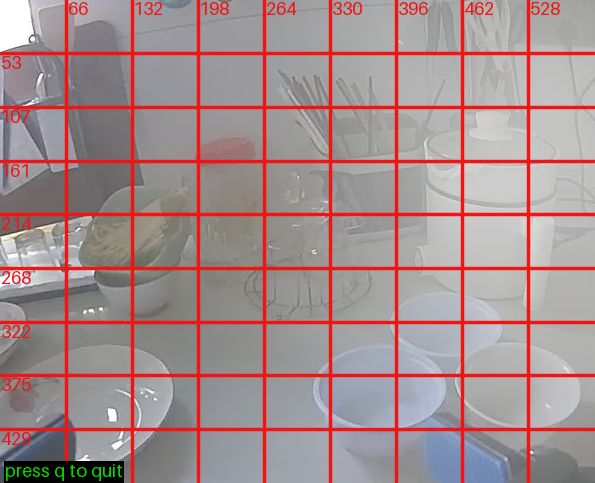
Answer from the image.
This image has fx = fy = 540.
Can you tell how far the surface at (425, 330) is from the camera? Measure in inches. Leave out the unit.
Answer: 23.0
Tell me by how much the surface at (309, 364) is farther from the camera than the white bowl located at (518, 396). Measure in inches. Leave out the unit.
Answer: 3.4
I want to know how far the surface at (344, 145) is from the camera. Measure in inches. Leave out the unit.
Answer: 30.8
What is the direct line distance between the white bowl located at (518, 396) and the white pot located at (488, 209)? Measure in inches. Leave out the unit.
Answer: 8.5
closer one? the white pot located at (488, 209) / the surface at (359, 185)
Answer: white pot located at (488, 209)
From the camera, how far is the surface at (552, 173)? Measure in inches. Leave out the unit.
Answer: 23.5
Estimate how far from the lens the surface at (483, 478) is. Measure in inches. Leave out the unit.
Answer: 3.9
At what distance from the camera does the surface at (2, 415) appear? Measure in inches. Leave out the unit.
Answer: 19.0
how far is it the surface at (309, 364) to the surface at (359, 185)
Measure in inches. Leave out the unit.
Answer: 12.6
